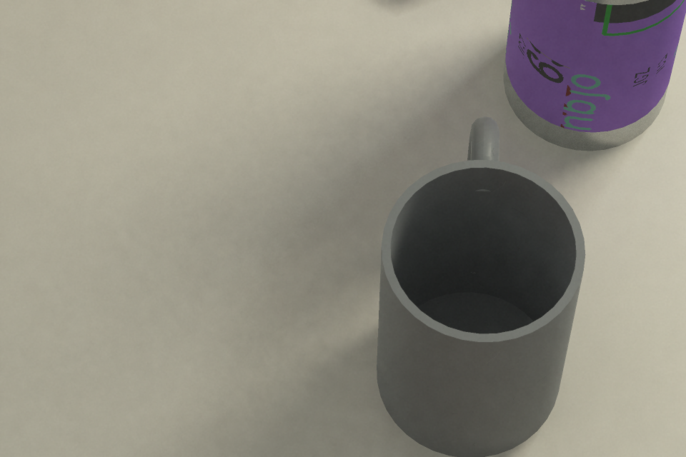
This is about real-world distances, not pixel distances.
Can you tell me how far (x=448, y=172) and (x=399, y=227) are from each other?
0.025 metres

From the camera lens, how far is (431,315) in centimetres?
93.0

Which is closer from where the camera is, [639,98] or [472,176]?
[472,176]

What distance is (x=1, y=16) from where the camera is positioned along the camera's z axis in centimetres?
99.3

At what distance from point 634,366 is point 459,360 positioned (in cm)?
11.6

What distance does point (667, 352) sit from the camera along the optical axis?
0.928 meters

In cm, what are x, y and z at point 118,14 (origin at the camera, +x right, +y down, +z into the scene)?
(-8.9, -8.5, 99.3)

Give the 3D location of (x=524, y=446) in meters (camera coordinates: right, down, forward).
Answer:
(0.066, 0.080, 0.910)

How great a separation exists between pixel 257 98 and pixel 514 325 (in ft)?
0.457

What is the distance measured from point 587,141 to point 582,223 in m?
0.033

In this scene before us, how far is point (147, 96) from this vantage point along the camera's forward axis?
3.204 ft

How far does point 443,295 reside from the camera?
3.062 ft

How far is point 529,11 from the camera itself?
905mm

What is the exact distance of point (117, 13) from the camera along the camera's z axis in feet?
3.260

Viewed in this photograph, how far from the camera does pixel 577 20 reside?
88.5 centimetres

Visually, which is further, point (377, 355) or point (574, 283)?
point (377, 355)
